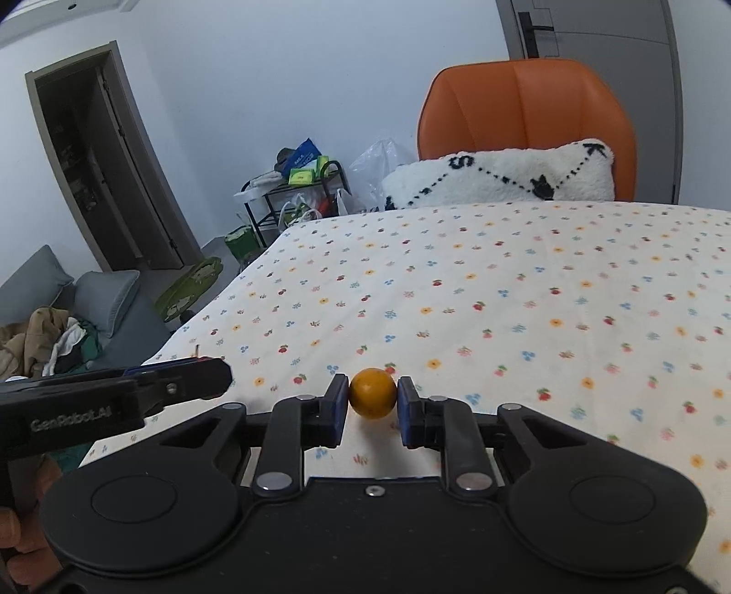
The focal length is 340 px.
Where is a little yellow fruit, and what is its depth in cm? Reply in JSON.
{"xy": [371, 396], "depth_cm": 13.2}
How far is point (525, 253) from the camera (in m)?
0.25
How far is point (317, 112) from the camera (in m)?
1.66
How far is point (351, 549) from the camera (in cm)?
4.1
